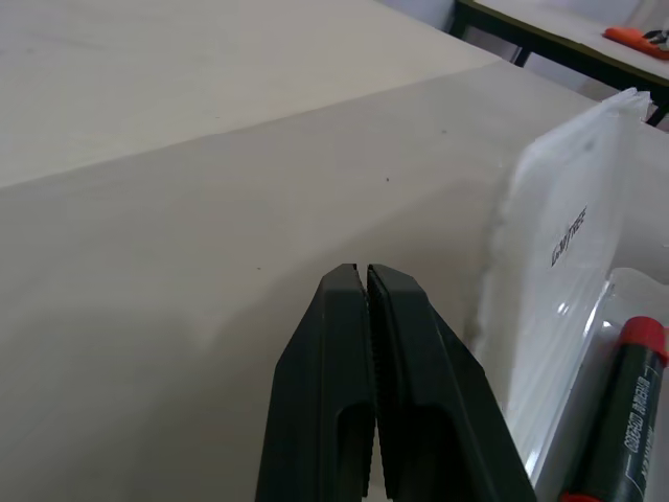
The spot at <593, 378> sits 161 mm from the camera.
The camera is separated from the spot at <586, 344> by 170 mm.
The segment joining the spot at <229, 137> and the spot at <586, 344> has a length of 193 mm.
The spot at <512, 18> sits 1006 mm from the camera.
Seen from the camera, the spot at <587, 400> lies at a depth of 152 mm.
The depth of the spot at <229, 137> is 215 mm.
